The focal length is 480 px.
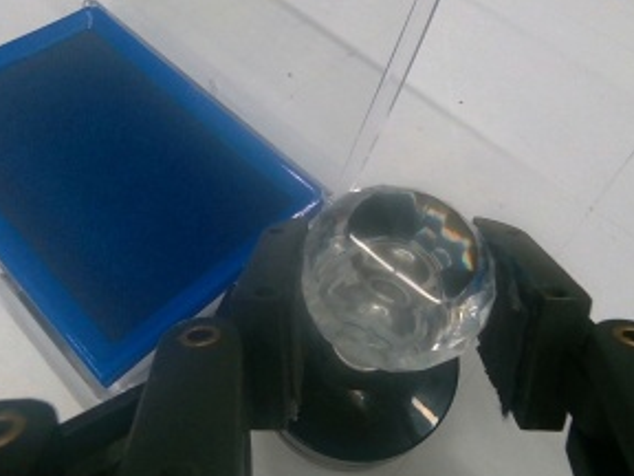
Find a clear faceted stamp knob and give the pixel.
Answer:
[399, 278]

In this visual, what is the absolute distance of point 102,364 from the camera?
12.6cm

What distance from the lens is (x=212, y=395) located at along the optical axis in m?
0.059

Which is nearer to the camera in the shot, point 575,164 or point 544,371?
point 544,371

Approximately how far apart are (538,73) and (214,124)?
0.149m

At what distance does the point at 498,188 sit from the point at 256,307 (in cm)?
13.5

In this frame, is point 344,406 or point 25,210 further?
point 25,210

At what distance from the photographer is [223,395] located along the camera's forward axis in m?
0.059

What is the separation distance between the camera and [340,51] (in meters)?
0.216

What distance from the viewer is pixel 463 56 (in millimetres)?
218

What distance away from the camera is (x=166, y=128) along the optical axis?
6.67 inches

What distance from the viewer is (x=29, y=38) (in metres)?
0.189

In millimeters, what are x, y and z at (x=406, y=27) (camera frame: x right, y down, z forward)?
(43, -100, 226)

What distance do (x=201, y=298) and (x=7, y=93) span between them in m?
0.109

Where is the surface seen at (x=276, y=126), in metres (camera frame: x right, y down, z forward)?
(-0.016, -0.044, 0.191)

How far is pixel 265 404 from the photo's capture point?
0.076 metres

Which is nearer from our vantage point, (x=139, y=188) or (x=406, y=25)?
(x=139, y=188)

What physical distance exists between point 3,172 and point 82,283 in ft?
0.166
